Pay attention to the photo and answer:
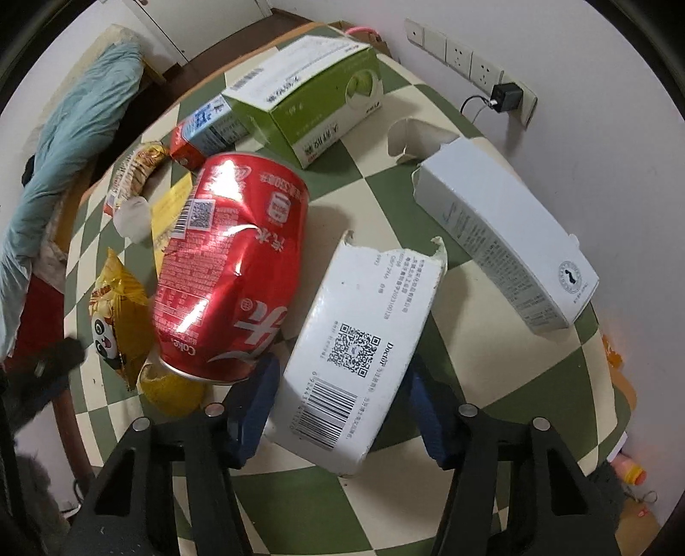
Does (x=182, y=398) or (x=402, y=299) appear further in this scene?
(x=182, y=398)

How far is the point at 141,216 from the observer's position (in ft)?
0.575

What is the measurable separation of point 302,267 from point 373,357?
0.074 metres

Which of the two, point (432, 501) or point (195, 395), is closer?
point (432, 501)

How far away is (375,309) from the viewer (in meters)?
0.096

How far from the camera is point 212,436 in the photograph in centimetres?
6.1

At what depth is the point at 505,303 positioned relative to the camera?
118 mm

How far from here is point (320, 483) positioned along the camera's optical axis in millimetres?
119

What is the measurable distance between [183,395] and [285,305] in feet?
0.301

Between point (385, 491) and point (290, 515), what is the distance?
2.52 inches

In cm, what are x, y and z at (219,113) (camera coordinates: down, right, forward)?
(-14.0, -9.6, 15.8)

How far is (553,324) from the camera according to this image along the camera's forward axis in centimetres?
8.9

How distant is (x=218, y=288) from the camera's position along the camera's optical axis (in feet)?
0.318

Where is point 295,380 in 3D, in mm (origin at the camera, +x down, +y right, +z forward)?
(34, -17, 95)

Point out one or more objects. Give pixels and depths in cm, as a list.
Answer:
- flat white barcode box (364, 342): 9.4 cm
- checkered table (454, 265): 12.8 cm
- dented red can (231, 265): 9.9 cm

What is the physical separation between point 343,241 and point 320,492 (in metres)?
0.136

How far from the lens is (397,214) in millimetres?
141

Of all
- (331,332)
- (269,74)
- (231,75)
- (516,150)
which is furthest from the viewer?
(516,150)
